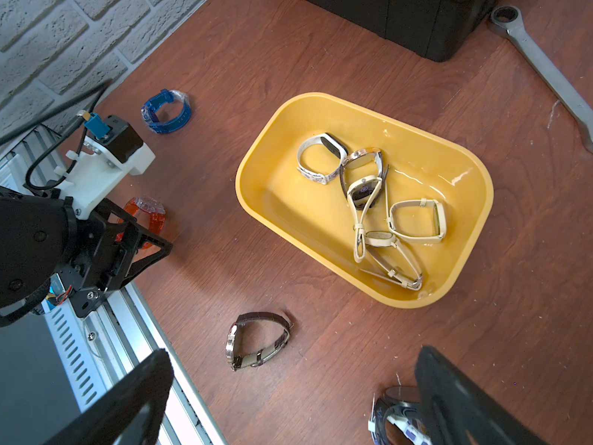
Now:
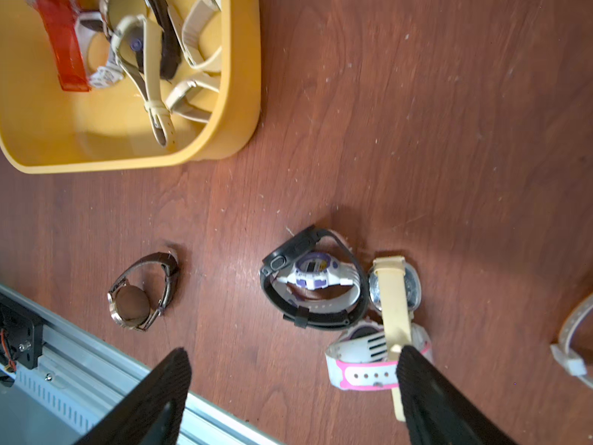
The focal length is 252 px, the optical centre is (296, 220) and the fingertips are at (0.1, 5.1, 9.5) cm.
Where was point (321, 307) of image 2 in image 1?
out of view
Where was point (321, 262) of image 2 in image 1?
[421, 424]
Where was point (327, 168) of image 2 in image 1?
[450, 355]
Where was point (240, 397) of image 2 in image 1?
out of view
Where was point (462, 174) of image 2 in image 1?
[548, 433]
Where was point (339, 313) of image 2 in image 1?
out of view
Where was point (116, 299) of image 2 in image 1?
[234, 332]
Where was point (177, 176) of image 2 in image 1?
[325, 272]
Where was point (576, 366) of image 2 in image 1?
out of view
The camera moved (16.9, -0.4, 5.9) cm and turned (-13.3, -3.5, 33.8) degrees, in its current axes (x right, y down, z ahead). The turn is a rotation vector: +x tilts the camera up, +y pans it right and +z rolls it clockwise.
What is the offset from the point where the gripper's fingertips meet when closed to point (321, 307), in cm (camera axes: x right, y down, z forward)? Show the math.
Same point in image 1: out of view, so can't triangulate
Depth ≈ 18.8 cm
Right of the camera ≈ 1.9 cm
Down from the camera ≈ 6.1 cm
From the fingertips = (right, down, depth) - fingertips = (1.9, 6.1, 18.8) - (0.1, 5.1, 9.5) = (1.8, 1.0, 9.3) cm
Between the fingers? no
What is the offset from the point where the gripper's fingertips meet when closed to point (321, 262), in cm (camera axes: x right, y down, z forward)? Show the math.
Same point in image 1: (421, 424)
Lens distortion: small
Corrected for the turn = (421, 424) rotated by (13.3, 3.5, -33.8) degrees = (497, 255)
Disparity in x = 497 - 321 = 176 px
Pixels from centre = 497 - 296 = 201 px
Depth = (focal length · move right - pixels from centre · move ahead) / disparity = (252 · 16.9 - 201 · 5.9) / 176 = (4258.8 - 1185.9) / 176 = 3072.9 / 176 = 17.5 cm
Right of the camera ≈ 1.7 cm
Down from the camera ≈ 2.7 cm
From the fingertips = (right, down, depth) - fingertips = (1.7, 2.7, 17.5) - (0.1, 5.1, 9.5) = (1.6, -2.4, 8.0) cm
Between the fingers? no
